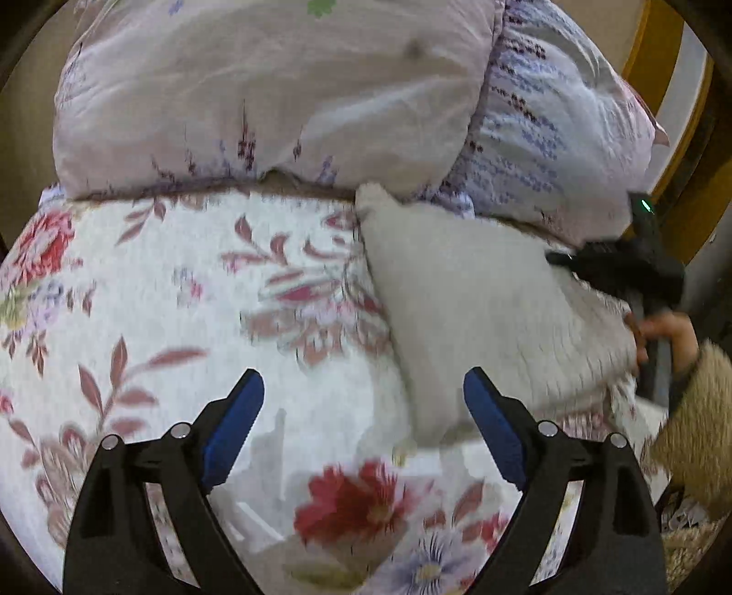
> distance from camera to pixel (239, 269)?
19.0 cm
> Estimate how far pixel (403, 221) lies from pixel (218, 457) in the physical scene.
19.3 cm
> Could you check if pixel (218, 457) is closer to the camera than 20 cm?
Yes
